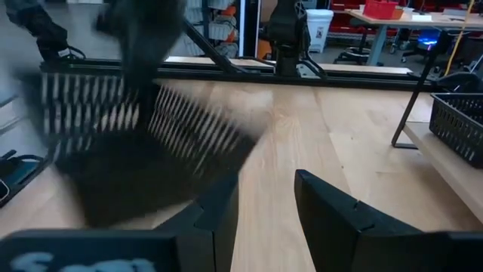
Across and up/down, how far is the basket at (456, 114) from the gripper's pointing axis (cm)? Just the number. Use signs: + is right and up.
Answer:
[24.7, -2.1]
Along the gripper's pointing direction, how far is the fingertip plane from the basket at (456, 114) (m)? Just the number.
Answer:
0.187
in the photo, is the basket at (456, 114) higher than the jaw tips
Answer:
yes
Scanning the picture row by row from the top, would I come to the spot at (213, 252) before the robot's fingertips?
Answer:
no
